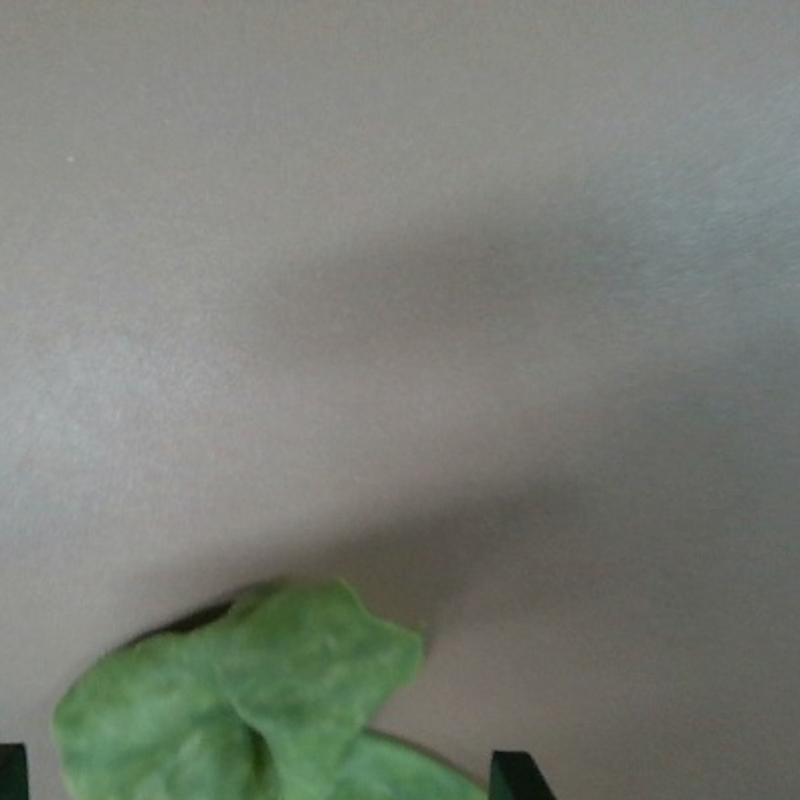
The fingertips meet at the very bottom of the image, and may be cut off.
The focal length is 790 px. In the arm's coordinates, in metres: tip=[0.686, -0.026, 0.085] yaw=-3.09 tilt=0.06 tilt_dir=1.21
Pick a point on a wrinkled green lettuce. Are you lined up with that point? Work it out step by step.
Wrinkled green lettuce: at (219, 728)
Where the gripper would land: (277, 683)
Error right in the picture ~ -0.018 m
Error up in the picture ~ -0.016 m
Picture right, in the arm's axes = (cos(yaw), sin(yaw)) = (cos(-3.09), sin(-3.09)) = (-0.999, -0.052)
Picture up, in the arm's axes = (-sin(yaw), cos(yaw)) = (0.052, -0.999)
Move = error right * picture right + error up * picture up = -0.018 * (-0.999, -0.052) + (-0.016) * (0.052, -0.999) = (0.017, 0.017) m
Goal = tip + move = (0.686, -0.026) + (0.017, 0.017) = (0.703, -0.009) m
Length of the move = sqrt(0.017**2 + 0.017**2) = 0.024 m
Lined up (within 0.02 m)? 0.024 >= 0.02, so no
